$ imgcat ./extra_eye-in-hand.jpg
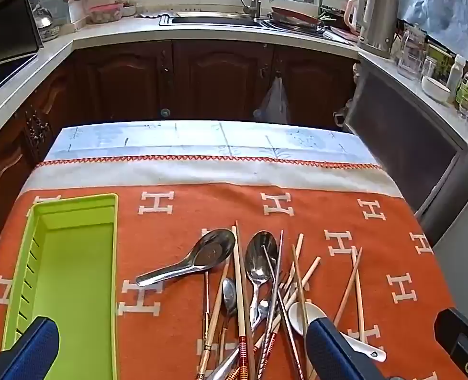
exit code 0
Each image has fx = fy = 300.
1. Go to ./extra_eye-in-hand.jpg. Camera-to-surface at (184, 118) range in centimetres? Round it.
Approximately 114 centimetres.
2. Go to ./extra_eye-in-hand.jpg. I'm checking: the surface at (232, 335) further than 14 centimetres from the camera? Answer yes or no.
Yes.
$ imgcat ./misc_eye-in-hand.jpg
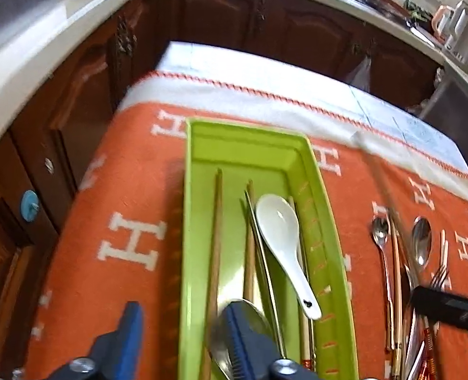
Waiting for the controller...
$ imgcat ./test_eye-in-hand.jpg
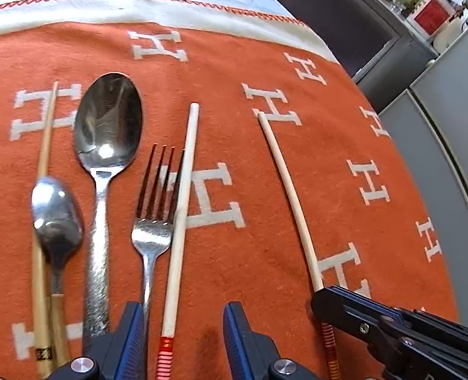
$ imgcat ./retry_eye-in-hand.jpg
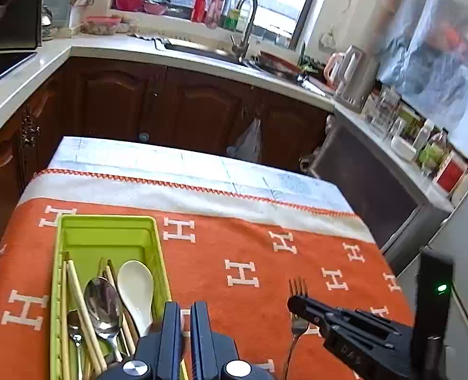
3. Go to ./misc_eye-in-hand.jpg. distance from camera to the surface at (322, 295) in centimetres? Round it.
Approximately 21 centimetres.
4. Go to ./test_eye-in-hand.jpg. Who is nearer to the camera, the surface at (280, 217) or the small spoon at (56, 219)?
The small spoon at (56, 219).
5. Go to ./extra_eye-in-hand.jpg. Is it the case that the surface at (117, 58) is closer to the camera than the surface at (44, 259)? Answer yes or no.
No.
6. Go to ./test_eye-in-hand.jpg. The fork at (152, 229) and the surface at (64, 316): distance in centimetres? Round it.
Approximately 6 centimetres.
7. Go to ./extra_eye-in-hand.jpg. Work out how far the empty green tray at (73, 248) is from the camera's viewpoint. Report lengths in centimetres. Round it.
Approximately 33 centimetres.
